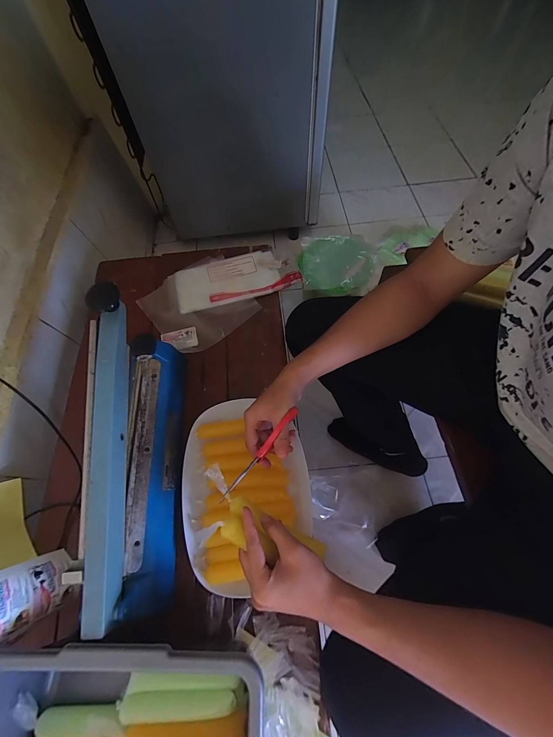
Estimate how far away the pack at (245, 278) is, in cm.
65.2
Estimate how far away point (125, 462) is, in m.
0.361
